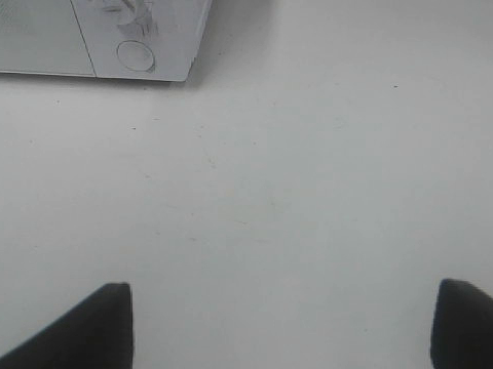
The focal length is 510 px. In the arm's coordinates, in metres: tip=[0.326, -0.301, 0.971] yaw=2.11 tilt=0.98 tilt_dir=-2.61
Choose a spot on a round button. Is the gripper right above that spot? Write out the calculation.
Round button: at (136, 55)
Going straight down, the gripper lands: below the image
Offset right in the image ~ -0.131 m
Offset up in the image ~ 0.349 m
Image right, in the arm's axes = (cos(yaw), sin(yaw)) = (cos(2.11), sin(2.11)) = (-0.513, 0.858)
Image up, in the arm's axes = (-sin(yaw), cos(yaw)) = (-0.858, -0.513)
Move = offset right * image right + offset up * image up = -0.131 * (-0.513, 0.858) + 0.349 * (-0.858, -0.513) = (-0.232, -0.291) m
New position = tip + move = (0.326, -0.301) + (-0.232, -0.291) = (0.094, -0.592) m
Distance to move = sqrt((-0.232)**2 + (-0.291)**2) = 0.372 m
Lined up (within 0.02 m)? 0.372 >= 0.02, so no
